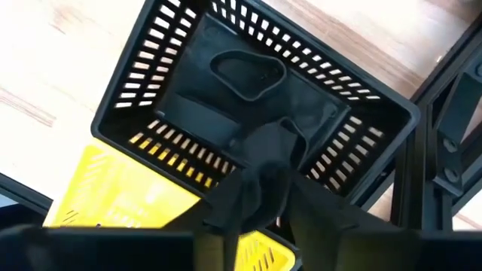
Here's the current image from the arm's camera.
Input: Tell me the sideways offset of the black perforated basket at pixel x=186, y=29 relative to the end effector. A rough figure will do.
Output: 5 centimeters to the left
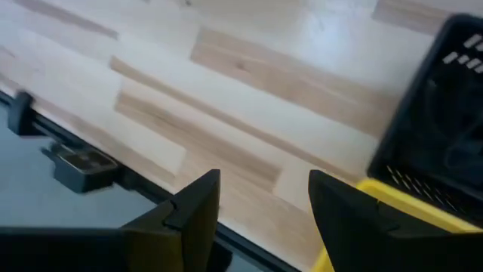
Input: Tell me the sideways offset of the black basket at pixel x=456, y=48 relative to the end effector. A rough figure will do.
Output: 13 centimeters to the right
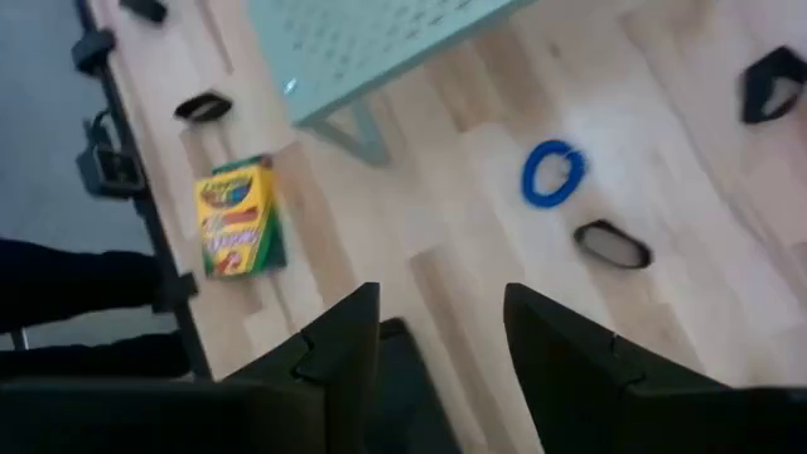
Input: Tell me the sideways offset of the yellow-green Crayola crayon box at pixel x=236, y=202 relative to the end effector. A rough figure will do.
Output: 17 centimeters to the left
